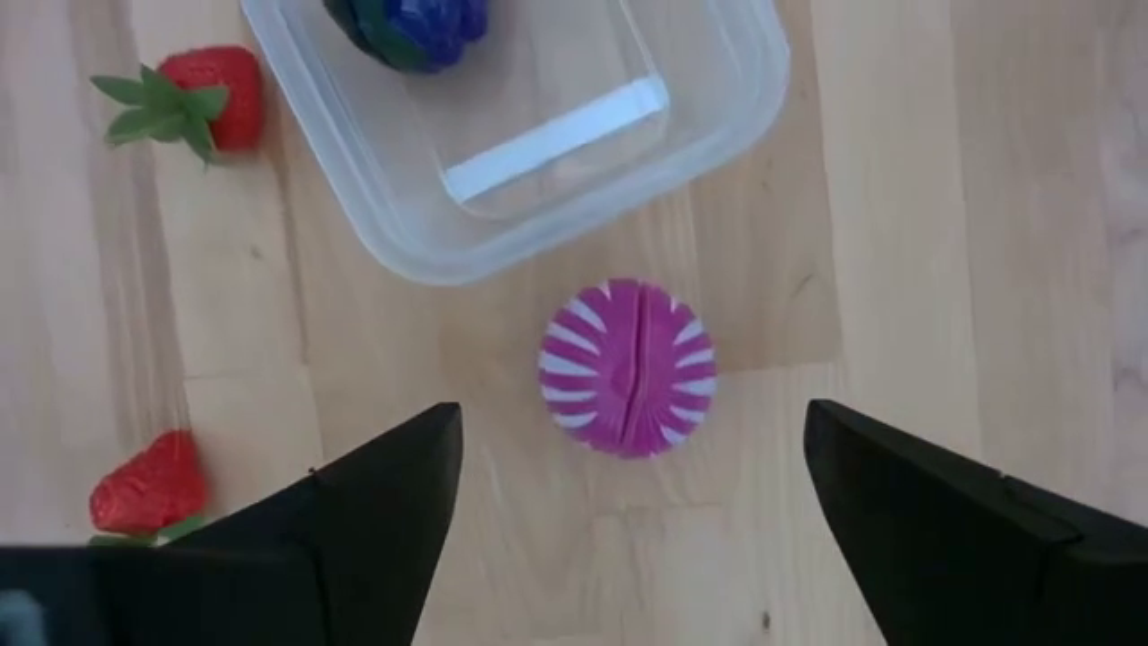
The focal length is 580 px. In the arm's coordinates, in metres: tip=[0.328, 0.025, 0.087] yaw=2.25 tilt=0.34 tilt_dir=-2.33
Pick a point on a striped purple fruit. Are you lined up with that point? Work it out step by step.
Striped purple fruit: at (626, 366)
Where the gripper would land: (623, 387)
Offset right in the picture ≈ 0.001 m
Offset up in the picture ≈ 0.006 m
Picture right, in the arm's axes = (cos(yaw), sin(yaw)) = (cos(2.25), sin(2.25)) = (-0.628, 0.778)
Picture up, in the arm's axes = (-sin(yaw), cos(yaw)) = (-0.778, -0.628)
Move = offset right * picture right + offset up * picture up = 0.001 * (-0.628, 0.778) + 0.006 * (-0.778, -0.628) = (-0.005, -0.003) m
Goal = tip + move = (0.328, 0.025) + (-0.005, -0.003) = (0.323, 0.022) m
Length of the move = sqrt((-0.005)^2 + (-0.003)^2) = 0.006 m
Lined up (within 0.02 m)? 0.006 < 0.02, so yes
